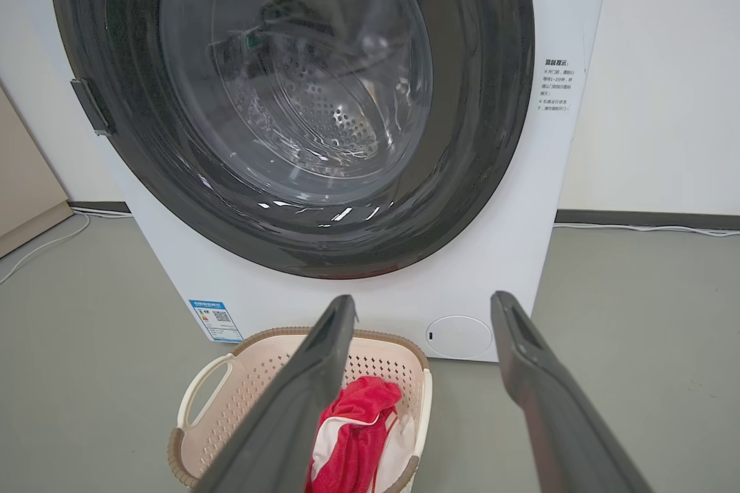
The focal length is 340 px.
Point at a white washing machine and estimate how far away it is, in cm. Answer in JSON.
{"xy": [336, 130], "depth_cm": 45.6}
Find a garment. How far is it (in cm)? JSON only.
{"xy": [357, 419], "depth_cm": 46.2}
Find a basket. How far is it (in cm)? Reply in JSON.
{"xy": [385, 356], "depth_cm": 54.0}
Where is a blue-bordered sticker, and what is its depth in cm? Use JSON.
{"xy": [211, 311], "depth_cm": 63.5}
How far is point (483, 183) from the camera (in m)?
0.411
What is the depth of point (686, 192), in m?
0.966
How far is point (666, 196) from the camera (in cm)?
98.1
